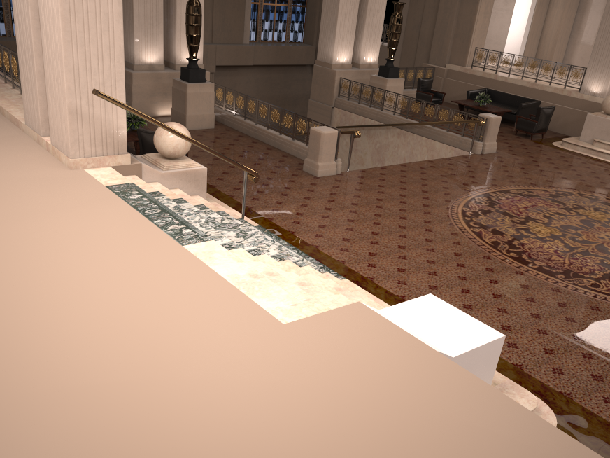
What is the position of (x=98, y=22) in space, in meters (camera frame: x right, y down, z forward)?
(-2.25, -2.24, 6.97)

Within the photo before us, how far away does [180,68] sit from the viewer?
48.4 ft

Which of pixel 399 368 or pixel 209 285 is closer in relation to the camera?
pixel 399 368

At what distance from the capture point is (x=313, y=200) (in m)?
10.1

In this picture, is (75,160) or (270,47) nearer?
(75,160)

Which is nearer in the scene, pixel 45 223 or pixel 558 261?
pixel 45 223

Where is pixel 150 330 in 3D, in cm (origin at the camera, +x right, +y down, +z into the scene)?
(-108, 70, 424)

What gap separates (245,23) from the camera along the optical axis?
76.0ft

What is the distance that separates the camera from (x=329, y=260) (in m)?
8.00

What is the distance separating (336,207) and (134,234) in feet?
15.4

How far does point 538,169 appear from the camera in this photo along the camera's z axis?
13.5 m

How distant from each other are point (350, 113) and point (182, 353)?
1388 cm

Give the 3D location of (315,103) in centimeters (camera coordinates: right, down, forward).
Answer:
(29, -355, 1818)

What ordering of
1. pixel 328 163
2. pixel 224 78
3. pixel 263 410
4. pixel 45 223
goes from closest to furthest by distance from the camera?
1. pixel 263 410
2. pixel 45 223
3. pixel 328 163
4. pixel 224 78

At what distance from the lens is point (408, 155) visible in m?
15.7

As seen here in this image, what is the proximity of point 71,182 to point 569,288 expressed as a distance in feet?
20.4

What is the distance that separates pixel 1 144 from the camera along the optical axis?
7.94 meters

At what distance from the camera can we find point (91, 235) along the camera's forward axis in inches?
221

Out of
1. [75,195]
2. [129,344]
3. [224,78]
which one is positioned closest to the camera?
[129,344]

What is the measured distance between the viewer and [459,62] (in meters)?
20.2

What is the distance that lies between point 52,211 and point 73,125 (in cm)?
149

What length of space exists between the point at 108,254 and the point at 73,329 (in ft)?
4.06

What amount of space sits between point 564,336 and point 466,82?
14.2 meters
